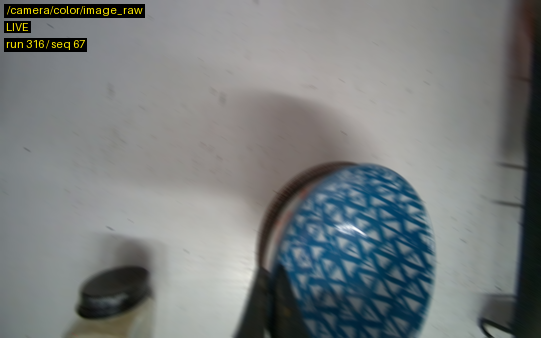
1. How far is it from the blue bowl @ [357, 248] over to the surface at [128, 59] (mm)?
248
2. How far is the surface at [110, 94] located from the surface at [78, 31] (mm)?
59
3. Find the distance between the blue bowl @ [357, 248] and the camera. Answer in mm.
151
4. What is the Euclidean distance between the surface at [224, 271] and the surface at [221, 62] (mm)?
181
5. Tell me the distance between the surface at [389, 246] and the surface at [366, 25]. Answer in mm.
195
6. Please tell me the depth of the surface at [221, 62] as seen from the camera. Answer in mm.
178
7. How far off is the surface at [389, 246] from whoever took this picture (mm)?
141
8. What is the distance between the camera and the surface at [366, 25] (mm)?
192
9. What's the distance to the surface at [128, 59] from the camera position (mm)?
170
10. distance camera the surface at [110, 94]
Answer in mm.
169
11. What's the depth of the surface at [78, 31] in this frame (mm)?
167
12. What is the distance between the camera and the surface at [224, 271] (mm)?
175
